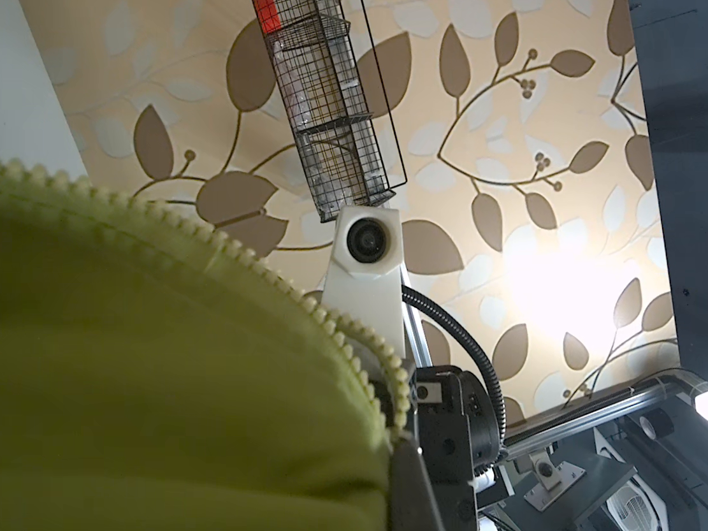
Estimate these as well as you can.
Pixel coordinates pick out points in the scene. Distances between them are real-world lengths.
As the crow flies, the point at (334, 45) to the point at (498, 69) is 287 millimetres.
Along the camera's viewing axis, the point at (455, 58) is 696 millimetres out.
Seen from the camera, the point at (320, 42) lies at a depth of 638 millimetres.
Between the point at (415, 275) and the point at (334, 45), the nearer to the camera turns out to be the point at (334, 45).
Taking depth into account, the point at (455, 58) and the point at (528, 267) are 383 millimetres apart.
The distance from the camera to the point at (498, 69) is 704 millimetres.
The camera sees the point at (528, 267) at a depth of 791 millimetres.
